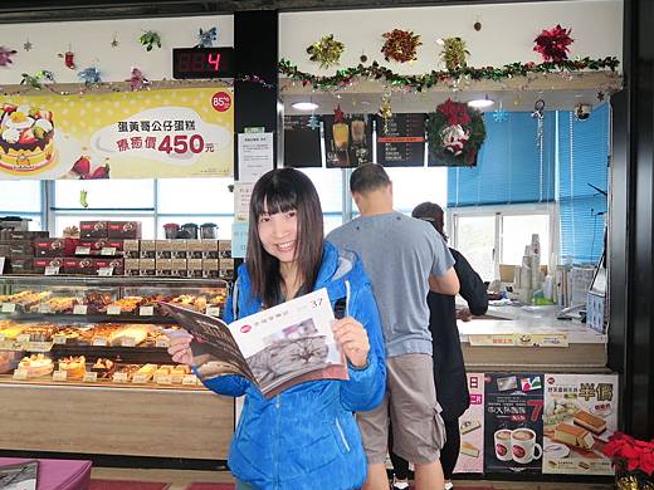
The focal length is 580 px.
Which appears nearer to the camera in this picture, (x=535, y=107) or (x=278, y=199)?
(x=278, y=199)

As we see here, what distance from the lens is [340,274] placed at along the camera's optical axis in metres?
1.69

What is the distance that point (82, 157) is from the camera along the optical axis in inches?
165

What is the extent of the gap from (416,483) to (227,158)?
248cm

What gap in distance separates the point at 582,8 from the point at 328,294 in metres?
3.29

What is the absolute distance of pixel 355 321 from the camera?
159 centimetres

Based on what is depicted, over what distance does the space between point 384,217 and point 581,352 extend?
199 cm

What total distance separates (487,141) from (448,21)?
395cm

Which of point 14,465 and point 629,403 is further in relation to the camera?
point 629,403

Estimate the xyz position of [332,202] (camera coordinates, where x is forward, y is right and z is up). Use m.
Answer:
(8.80, 0.09, 0.64)

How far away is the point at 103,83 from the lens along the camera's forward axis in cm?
415

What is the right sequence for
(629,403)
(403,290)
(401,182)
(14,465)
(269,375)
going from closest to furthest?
(269,375), (14,465), (403,290), (629,403), (401,182)

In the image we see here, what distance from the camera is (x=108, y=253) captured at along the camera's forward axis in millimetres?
4140

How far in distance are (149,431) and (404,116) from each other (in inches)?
118

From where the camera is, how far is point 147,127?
4154mm

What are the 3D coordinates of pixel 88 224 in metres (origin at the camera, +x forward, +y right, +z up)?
(4.25, -1.75, 0.15)

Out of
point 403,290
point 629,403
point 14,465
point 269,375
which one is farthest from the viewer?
point 629,403

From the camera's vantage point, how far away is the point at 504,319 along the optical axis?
4963 millimetres

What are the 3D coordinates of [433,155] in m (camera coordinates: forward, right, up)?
(4.44, 0.82, 0.69)

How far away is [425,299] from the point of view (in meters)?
2.80

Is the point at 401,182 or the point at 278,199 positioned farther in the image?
the point at 401,182

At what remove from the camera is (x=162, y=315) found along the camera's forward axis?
4141 millimetres

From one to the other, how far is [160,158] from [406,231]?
7.17 feet
